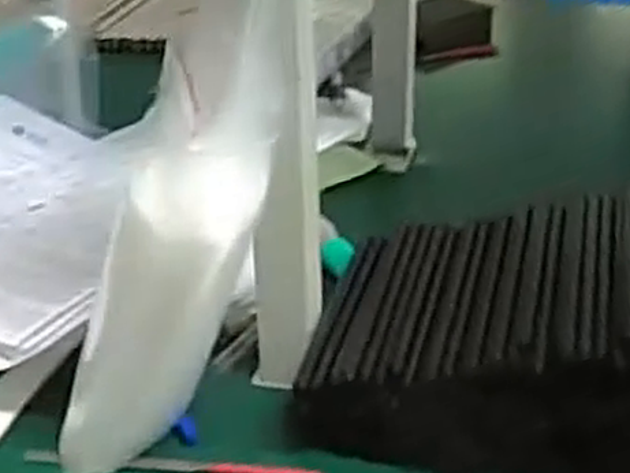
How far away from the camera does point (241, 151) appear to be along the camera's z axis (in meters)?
0.47

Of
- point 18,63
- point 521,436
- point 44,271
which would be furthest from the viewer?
point 18,63

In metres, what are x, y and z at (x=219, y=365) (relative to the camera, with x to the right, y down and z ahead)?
(-0.056, 0.076, 0.629)

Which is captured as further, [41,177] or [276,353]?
[41,177]

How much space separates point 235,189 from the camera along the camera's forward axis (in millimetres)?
475

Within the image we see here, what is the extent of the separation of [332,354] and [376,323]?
34 millimetres

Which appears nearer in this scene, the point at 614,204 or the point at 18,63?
the point at 614,204

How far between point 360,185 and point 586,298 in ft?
1.12

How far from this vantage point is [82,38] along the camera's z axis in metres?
0.93

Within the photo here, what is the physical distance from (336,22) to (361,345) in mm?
613

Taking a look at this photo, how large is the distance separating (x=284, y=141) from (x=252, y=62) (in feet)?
0.23

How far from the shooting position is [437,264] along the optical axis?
64.5 centimetres

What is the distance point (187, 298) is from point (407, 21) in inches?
16.97

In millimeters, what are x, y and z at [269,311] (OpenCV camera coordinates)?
(-25, 41, 594)

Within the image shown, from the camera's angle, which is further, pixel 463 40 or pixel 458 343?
pixel 463 40

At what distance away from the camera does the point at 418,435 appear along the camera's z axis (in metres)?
0.55

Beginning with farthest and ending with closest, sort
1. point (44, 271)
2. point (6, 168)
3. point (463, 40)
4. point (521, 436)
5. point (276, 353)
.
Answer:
1. point (463, 40)
2. point (6, 168)
3. point (44, 271)
4. point (276, 353)
5. point (521, 436)

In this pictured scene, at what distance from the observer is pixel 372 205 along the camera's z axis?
2.888 ft

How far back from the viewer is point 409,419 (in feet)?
1.80

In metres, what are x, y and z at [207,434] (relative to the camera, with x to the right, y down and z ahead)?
(-0.063, 0.115, 0.626)

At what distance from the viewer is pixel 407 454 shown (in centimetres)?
55.6

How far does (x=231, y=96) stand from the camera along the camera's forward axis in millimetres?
486

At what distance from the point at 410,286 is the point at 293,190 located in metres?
0.11
